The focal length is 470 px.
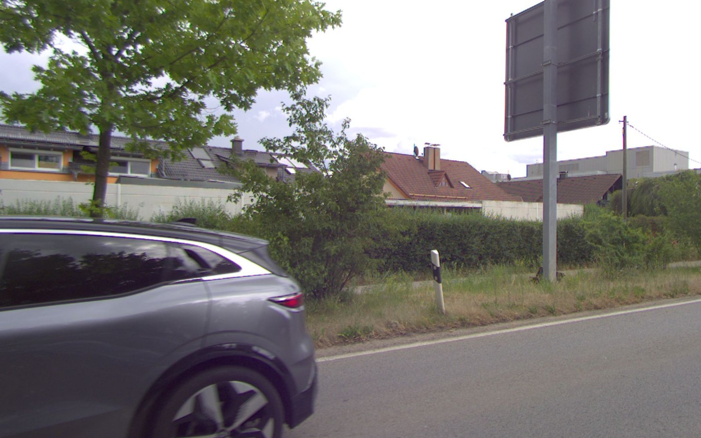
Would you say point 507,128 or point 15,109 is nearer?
point 15,109

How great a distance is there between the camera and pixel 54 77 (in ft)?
19.6

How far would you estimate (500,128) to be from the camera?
45.3 ft

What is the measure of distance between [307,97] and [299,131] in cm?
58

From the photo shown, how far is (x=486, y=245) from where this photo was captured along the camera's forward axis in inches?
657

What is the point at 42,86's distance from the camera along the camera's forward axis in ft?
18.9

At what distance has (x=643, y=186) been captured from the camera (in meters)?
29.5

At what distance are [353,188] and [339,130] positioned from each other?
1.29 metres

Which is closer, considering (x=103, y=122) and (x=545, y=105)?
(x=103, y=122)

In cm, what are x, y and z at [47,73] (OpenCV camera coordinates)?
(-401, -187, 652)

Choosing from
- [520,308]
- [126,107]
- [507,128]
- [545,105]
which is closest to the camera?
[126,107]

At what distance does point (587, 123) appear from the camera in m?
11.3

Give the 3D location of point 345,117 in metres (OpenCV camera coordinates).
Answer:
(-0.07, -1.68, 8.11)

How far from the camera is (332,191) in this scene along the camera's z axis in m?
7.79

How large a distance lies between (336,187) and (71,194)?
715 centimetres

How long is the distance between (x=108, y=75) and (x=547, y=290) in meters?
8.19

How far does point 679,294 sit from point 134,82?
10778 mm

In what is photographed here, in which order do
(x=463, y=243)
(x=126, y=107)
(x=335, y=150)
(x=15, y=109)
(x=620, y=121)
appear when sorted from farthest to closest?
1. (x=620, y=121)
2. (x=463, y=243)
3. (x=335, y=150)
4. (x=126, y=107)
5. (x=15, y=109)

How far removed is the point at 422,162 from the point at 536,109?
30.9 m

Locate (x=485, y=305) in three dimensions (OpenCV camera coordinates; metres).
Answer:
(2.17, 1.33, 7.40)

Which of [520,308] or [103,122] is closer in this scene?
[103,122]

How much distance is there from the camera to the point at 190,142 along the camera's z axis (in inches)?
274

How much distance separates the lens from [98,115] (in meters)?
5.63
